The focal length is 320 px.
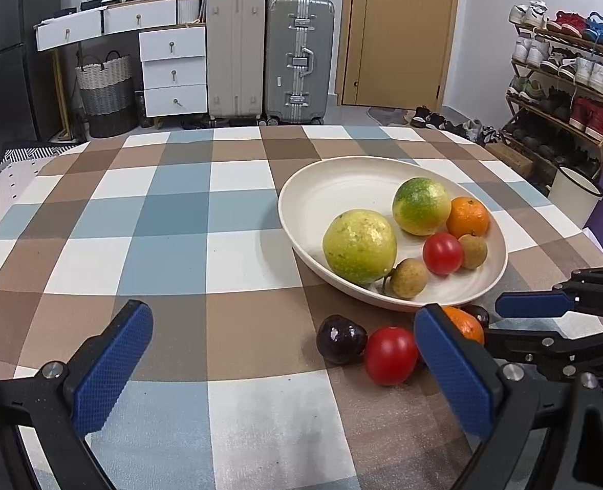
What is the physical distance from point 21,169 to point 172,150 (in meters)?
1.643

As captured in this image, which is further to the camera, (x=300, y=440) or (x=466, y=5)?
(x=466, y=5)

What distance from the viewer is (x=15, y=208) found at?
0.248 meters

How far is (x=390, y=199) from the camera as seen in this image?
1.009 ft

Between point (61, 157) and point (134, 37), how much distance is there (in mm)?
1699

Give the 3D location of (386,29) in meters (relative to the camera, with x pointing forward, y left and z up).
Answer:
(1.796, -0.630, 1.497)

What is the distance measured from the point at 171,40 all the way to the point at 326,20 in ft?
2.659

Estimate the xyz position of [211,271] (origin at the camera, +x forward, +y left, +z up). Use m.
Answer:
(0.222, 0.065, -0.020)

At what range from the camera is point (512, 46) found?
1401 mm

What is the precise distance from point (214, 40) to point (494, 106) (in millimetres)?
1851

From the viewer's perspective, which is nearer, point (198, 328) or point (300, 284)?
point (198, 328)

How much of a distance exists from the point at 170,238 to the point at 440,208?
225 mm

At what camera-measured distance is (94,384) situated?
0.206ft

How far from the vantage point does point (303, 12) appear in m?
1.260

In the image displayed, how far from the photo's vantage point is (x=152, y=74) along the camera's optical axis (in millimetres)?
1361

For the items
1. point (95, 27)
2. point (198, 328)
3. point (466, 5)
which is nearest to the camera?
point (198, 328)

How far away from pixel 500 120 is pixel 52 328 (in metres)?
2.350

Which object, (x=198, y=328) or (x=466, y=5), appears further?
(x=466, y=5)

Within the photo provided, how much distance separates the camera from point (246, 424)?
142 millimetres

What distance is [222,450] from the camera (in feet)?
0.422

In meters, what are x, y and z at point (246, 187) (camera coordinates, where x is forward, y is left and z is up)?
(0.315, 0.056, 0.058)

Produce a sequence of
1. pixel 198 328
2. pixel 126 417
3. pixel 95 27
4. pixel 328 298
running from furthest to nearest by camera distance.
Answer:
1. pixel 95 27
2. pixel 328 298
3. pixel 198 328
4. pixel 126 417

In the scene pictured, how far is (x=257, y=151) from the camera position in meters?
0.382
